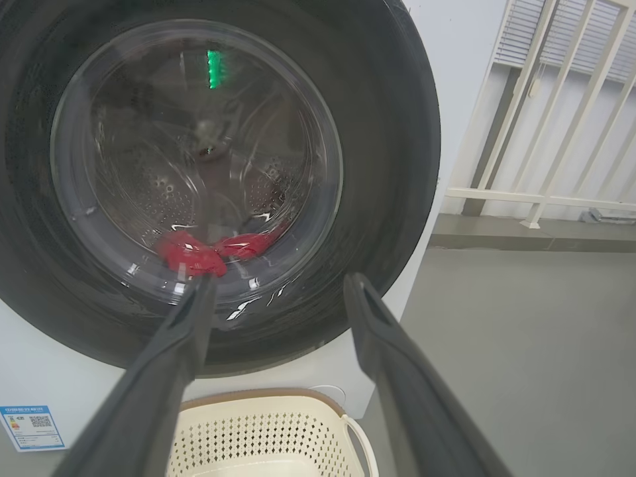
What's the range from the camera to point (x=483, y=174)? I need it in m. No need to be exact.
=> It's 1.71 m away.
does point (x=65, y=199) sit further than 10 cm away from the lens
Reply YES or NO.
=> YES
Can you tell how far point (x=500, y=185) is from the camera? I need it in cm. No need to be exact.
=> Somewhere near 176 cm.
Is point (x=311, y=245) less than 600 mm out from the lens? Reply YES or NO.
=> YES
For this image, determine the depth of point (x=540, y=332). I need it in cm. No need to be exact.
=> That's 107 cm.
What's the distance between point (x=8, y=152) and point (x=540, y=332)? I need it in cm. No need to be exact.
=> About 134 cm.
